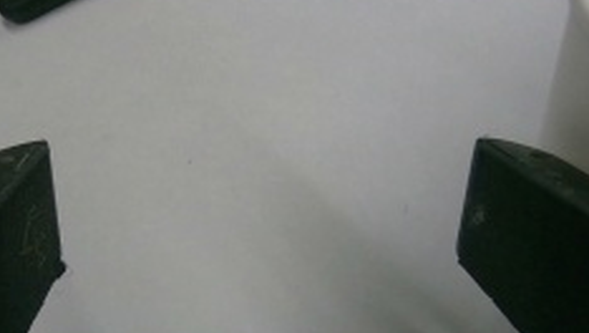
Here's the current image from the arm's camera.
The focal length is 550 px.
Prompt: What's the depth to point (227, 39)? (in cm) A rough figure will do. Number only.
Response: 22

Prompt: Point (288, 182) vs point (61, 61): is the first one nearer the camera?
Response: Yes.

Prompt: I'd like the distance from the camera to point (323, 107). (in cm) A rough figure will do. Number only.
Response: 19

